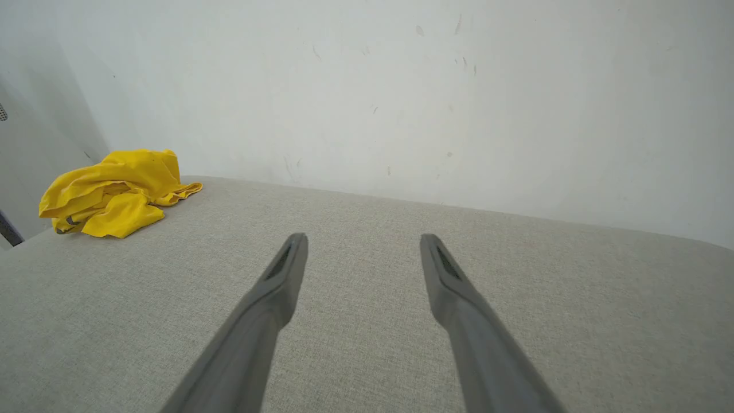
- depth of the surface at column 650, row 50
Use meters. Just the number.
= 0.375
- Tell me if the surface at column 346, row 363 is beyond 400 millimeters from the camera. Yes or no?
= no
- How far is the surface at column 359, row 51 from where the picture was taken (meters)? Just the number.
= 0.514
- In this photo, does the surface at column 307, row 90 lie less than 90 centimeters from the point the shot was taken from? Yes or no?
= yes
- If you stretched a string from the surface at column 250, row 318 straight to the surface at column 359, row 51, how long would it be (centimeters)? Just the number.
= 54.1
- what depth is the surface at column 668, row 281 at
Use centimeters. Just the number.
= 28.4
